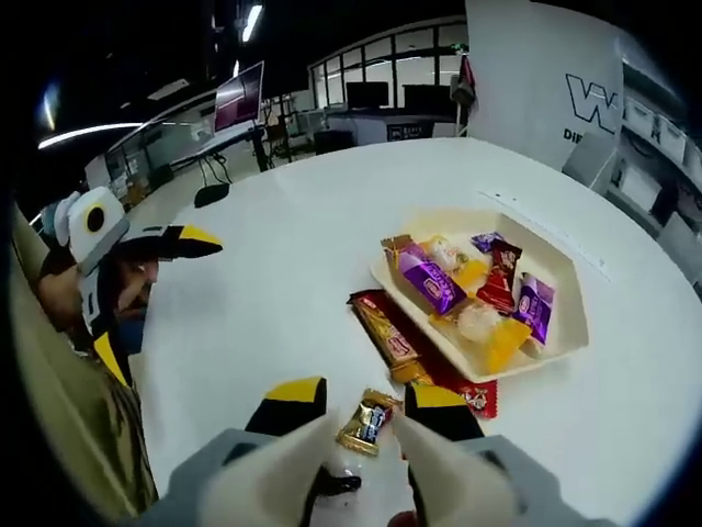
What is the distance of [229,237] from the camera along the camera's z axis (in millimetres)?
313

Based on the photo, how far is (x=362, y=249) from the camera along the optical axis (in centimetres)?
26.3

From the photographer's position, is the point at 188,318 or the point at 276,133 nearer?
the point at 188,318

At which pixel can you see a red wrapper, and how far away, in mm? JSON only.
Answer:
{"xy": [474, 396], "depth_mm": 123}

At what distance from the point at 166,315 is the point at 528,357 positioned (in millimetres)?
377

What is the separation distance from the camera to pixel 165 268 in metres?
0.276

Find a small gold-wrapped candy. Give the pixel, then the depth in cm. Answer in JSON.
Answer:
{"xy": [365, 423], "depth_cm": 12.5}

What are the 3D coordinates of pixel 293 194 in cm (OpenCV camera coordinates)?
(-12.7, -15.3, 40.1)

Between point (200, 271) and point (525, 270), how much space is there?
0.403m

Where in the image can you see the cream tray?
(570, 329)

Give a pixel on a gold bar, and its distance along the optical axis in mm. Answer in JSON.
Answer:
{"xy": [383, 329], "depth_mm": 167}

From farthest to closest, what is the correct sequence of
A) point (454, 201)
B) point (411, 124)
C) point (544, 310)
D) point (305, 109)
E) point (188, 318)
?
point (305, 109)
point (411, 124)
point (454, 201)
point (188, 318)
point (544, 310)

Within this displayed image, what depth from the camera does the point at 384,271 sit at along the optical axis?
0.615 feet

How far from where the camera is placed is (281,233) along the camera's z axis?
30.4 cm

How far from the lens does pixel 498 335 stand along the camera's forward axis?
0.451 ft

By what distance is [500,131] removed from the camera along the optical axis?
5.489 ft

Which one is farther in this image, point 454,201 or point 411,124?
point 411,124

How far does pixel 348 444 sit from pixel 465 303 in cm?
13.5

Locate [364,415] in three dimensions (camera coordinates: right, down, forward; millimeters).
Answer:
(2, 89, 129)

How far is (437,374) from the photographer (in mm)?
143

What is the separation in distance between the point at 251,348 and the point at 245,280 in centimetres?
9.3
